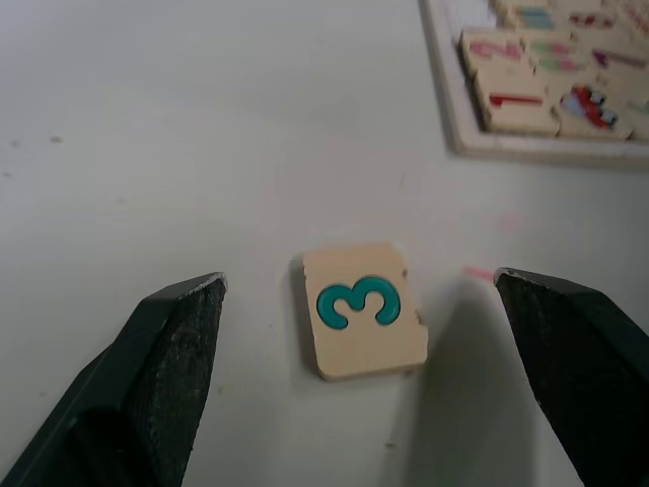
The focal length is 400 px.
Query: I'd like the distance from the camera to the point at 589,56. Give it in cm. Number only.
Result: 17.7
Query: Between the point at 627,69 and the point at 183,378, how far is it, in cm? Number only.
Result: 21.1
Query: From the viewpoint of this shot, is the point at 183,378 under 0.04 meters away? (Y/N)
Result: N
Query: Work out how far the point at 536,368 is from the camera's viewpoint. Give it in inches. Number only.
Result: 3.3
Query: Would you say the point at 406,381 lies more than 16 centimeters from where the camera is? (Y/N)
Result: N
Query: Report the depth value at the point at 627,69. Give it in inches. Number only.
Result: 6.8
